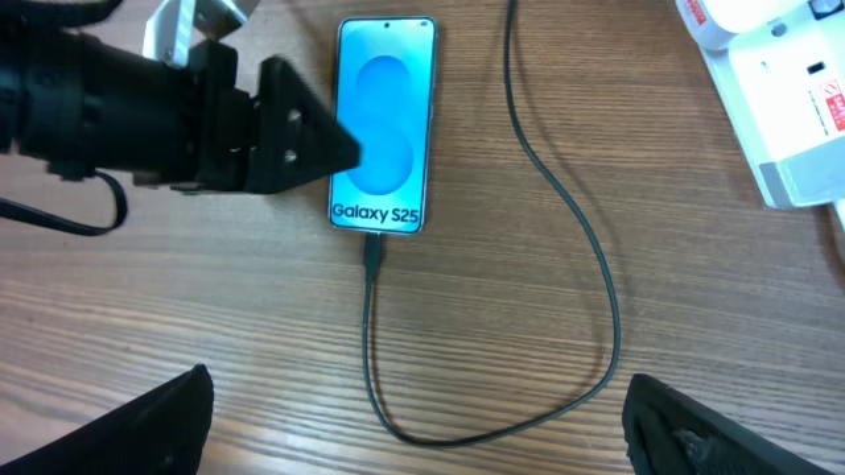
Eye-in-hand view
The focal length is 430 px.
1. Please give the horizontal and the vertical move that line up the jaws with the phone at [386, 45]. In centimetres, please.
left by 2.3cm; up by 6.9cm
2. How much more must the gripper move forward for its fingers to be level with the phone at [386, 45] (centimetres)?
24.7cm
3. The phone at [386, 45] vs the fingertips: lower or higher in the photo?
higher
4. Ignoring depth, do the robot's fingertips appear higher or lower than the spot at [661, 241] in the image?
lower
